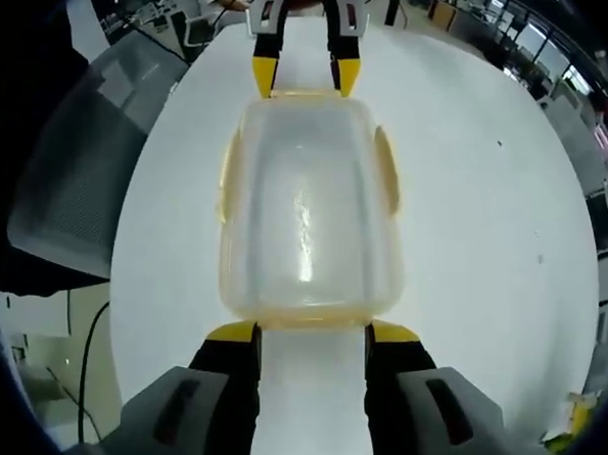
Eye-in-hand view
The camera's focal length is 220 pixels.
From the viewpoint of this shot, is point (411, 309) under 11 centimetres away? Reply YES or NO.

NO.

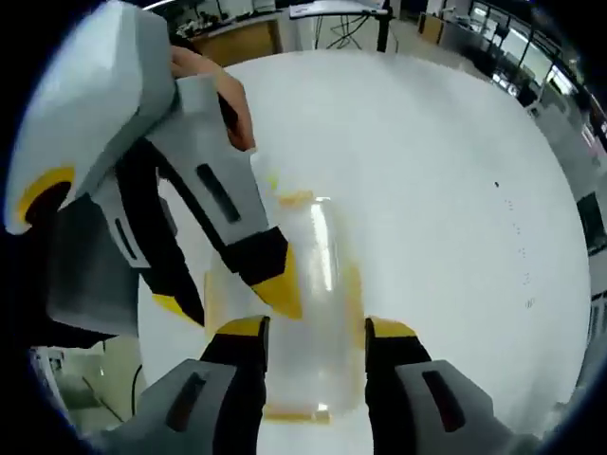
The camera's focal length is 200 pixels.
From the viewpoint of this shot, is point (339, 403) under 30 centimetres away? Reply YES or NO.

YES.

